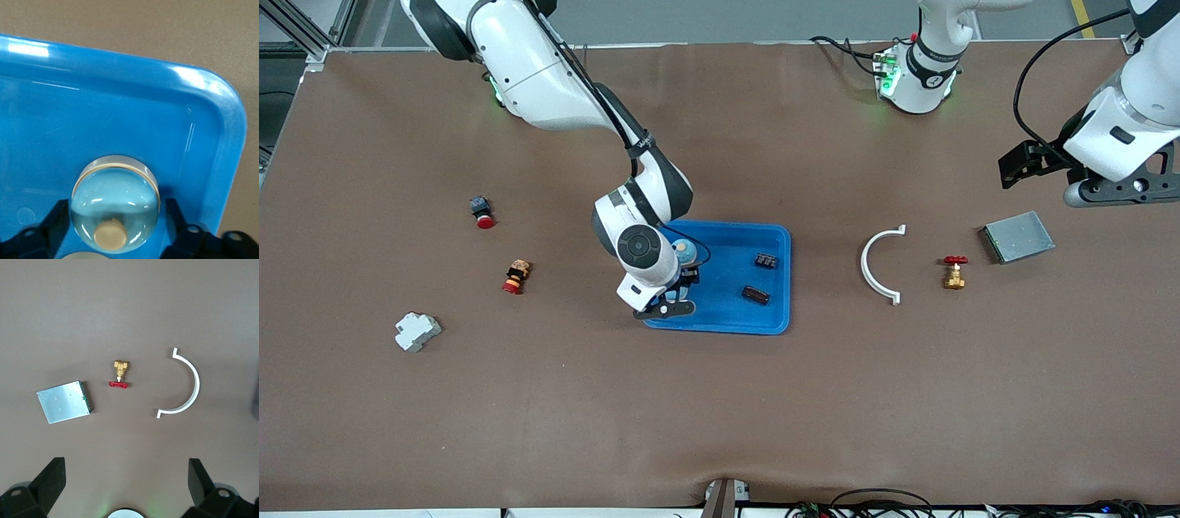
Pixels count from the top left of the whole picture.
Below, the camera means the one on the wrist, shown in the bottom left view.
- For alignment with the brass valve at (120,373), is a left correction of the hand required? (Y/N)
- Y
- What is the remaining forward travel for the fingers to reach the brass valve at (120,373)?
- 40.4 cm
